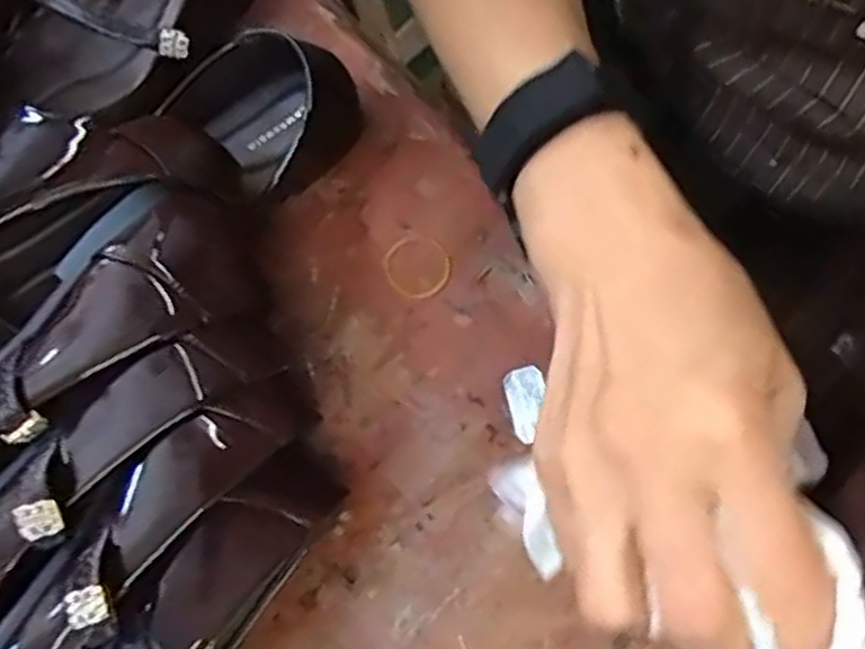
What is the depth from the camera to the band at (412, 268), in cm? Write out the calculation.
Opposite edges: (381, 268), (452, 268)
Physical span parallel to the image plane: about 3.8 cm
Span in pixels = 452 - 381 = 71 px
Focal length: about 790 px
Depth = focal length * physical span / span in pixels = 790 * 3.8 / 71 = 42.3 cm
